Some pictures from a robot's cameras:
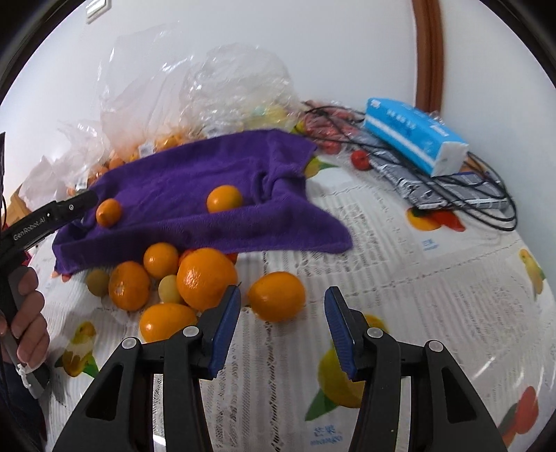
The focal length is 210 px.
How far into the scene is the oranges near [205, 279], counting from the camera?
I'd say 126mm.
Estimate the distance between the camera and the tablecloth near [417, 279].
Around 143mm.
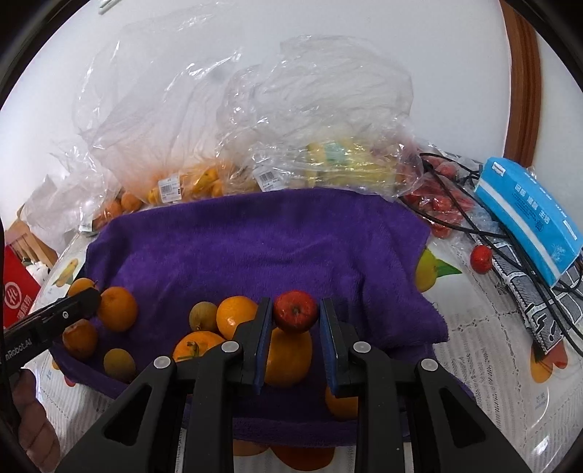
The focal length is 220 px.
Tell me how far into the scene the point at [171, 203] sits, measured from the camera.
That's 297mm.
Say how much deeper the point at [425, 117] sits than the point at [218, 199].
The gap is 72mm.
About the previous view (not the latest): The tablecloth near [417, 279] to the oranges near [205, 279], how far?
About 156mm.
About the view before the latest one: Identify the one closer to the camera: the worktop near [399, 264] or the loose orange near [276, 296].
I'd say the loose orange.
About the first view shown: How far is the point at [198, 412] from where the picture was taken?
Approximately 41mm.
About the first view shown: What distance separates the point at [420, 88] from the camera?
I'd say 359mm.
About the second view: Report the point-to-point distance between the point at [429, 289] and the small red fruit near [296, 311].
Around 122mm, point to point.
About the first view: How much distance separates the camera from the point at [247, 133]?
298mm or so.
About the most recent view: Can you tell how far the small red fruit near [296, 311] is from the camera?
About 109mm.
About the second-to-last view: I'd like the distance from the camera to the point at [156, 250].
The camera is 156mm from the point at [156, 250].
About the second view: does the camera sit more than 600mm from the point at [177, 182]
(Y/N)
N.
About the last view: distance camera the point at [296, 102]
Roughly 165mm from the viewpoint.
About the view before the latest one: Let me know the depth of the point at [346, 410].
87mm, roughly.
